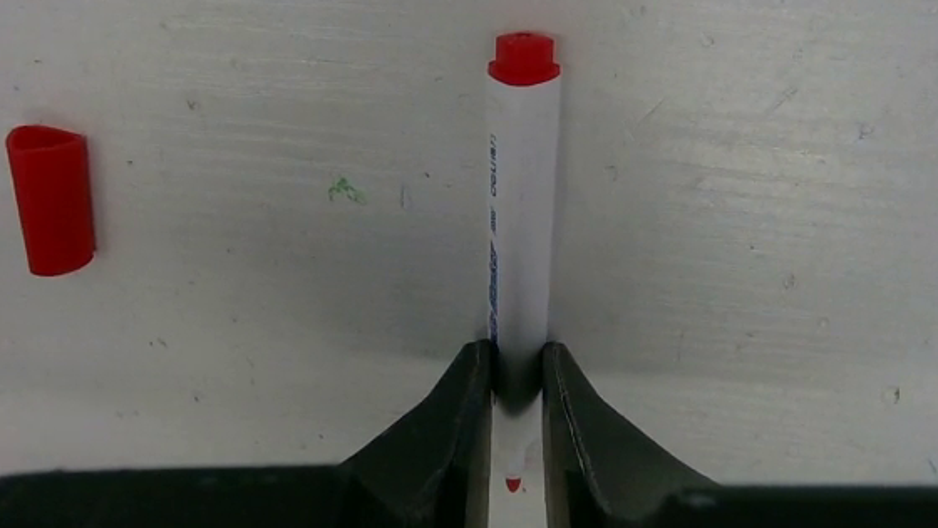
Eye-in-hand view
### Estimate the camera's range to the red pen cap at 49,156. Answer in inches.
Somewhere near 5.1 inches.

### What length does the red pen cap at 49,156 have? Answer in inches.
I'd guess 1.2 inches.

